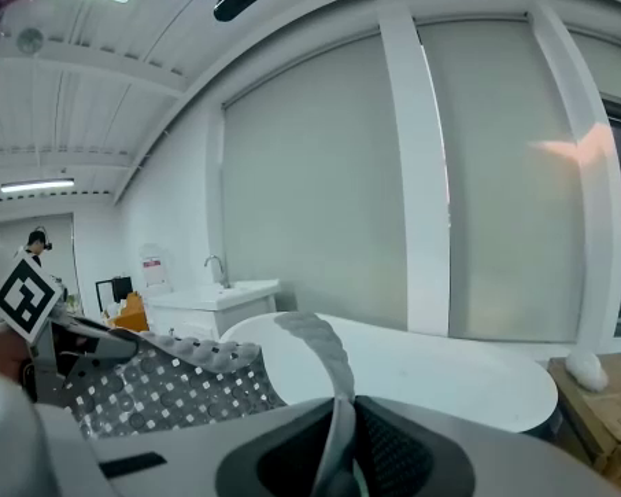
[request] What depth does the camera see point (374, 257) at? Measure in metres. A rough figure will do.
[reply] 1.20 m.
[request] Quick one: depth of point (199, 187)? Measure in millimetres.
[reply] 1903 mm.
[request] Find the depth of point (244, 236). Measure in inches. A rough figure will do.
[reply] 71 in.
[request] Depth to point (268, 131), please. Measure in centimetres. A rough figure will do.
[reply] 167 cm.
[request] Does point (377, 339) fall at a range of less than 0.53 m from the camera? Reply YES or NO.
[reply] NO.
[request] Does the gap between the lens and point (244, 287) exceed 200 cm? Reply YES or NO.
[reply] NO.
